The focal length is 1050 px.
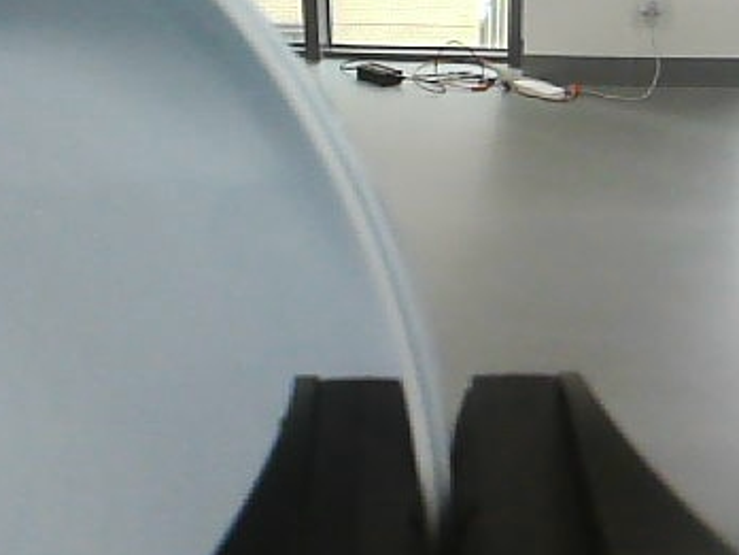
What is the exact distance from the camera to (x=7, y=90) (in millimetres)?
163

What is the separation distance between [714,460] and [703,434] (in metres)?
0.069

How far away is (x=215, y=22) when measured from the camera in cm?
13.4

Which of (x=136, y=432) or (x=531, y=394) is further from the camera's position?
(x=136, y=432)

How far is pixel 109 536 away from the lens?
16.3 centimetres

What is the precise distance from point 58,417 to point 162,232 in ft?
0.107

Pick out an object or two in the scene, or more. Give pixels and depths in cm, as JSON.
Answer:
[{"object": "pale blue plate", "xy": [30, 222], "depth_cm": 16.2}, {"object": "grey floor", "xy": [708, 288], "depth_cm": 232.9}]

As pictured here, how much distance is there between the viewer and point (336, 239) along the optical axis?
0.142 meters

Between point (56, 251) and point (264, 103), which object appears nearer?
point (264, 103)

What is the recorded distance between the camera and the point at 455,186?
2919 mm

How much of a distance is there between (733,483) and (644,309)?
0.591 meters

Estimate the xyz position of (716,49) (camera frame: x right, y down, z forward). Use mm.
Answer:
(1249, -816, 3671)

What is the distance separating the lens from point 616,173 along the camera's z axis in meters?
2.984

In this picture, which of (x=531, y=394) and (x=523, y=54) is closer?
(x=531, y=394)

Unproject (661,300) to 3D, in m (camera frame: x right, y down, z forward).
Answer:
(0.638, 0.051, 2.286)

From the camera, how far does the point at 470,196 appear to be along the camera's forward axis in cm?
285.3

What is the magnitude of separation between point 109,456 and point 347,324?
0.043m

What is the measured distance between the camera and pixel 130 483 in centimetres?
16.1
